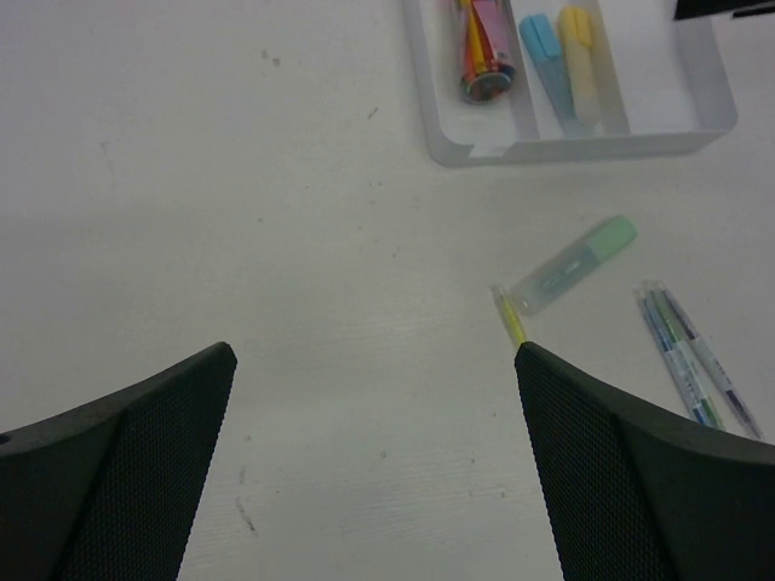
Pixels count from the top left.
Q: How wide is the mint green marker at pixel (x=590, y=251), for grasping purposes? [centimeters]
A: 2.7 cm
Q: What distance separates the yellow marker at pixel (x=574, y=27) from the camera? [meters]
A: 0.401 m
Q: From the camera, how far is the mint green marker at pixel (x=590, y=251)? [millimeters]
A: 376 mm
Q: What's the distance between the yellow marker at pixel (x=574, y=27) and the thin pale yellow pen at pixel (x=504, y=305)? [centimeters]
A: 25.2 cm
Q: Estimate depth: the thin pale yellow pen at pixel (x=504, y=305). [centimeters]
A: 36.1 cm
